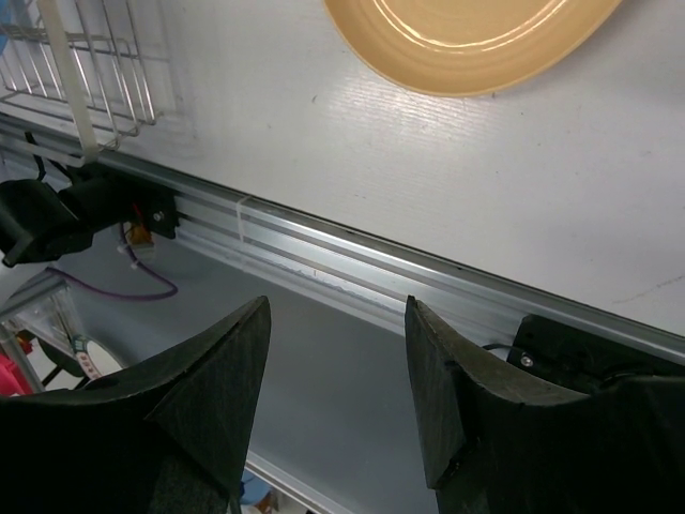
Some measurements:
Report the depth difference of the point at column 544, row 281 with respect to the point at column 443, row 332. Measure in centimetres. Tell me briefly.

Approximately 22.3 centimetres.

Camera-to-point at column 184, row 129 range, in centimetres? Tell me briefly.

About 44.5 centimetres from the camera.

What's the depth of the point at column 170, row 216 in this frame, in centimetres? Tell me briefly.

51.5 centimetres or so.

For this image, determine the depth of the point at column 629, row 267. Measure in centimetres. Answer in a sentence.

The camera is 29.3 centimetres from the point at column 629, row 267.

Please tell me the depth of the point at column 258, row 437 as seen from the camera. Measure in centimetres. Tell me briefly.

Its depth is about 70.9 centimetres.

